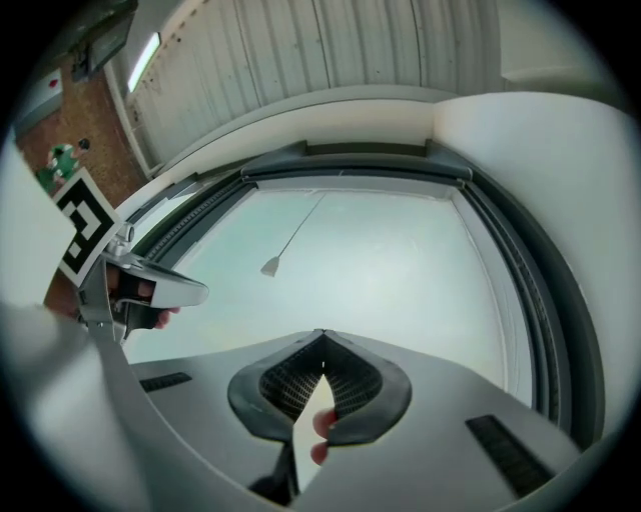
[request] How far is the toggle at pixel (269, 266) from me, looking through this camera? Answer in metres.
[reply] Around 0.291 metres.
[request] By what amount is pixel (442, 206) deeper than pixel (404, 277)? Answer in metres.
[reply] By about 0.136 metres.
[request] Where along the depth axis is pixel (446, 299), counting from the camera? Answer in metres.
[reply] Around 0.191 metres.
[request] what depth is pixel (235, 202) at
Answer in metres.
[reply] Roughly 0.523 metres.
